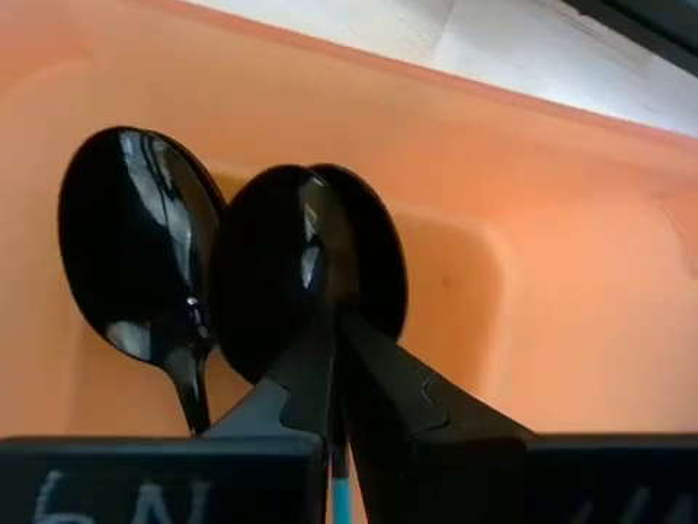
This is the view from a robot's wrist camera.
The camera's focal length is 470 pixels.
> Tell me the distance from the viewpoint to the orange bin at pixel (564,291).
0.144 m
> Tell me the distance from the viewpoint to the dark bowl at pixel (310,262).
0.098 m
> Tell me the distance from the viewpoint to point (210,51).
0.113 m
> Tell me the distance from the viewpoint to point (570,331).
0.146 m
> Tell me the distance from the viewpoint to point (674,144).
0.150 m
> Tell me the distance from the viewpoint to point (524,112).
0.136 m
